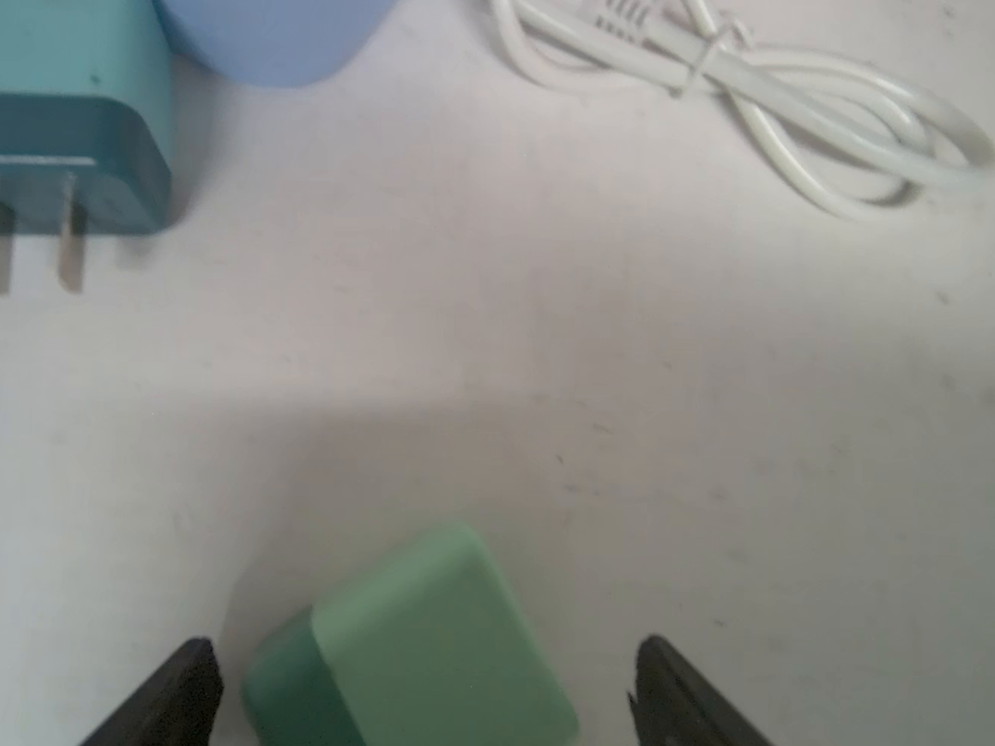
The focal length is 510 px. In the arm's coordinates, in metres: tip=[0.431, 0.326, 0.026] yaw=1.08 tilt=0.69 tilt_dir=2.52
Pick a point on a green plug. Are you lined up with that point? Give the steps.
Green plug: pixel (412, 710)
Where the gripper would land if lowered vertically: (422, 662)
Error right in the image: about -0.002 m
Error up in the image: about -0.005 m
Image right, in the arm's axes = (cos(yaw), sin(yaw)) = (cos(1.08), sin(1.08)) = (0.471, 0.882)
Image up, in the arm's axes = (-sin(yaw), cos(yaw)) = (-0.882, 0.471)
Move = error right * image right + error up * image up = -0.002 * (0.471, 0.882) + (-0.005) * (-0.882, 0.471) = (0.003, -0.004) m
New position = tip + move = (0.431, 0.326) + (0.003, -0.004) = (0.434, 0.322) m
Length of the move = sqrt(0.003^2 + (-0.004)^2) = 0.005 m
Lined up (within 0.02 m)? 0.005 < 0.02, so yes
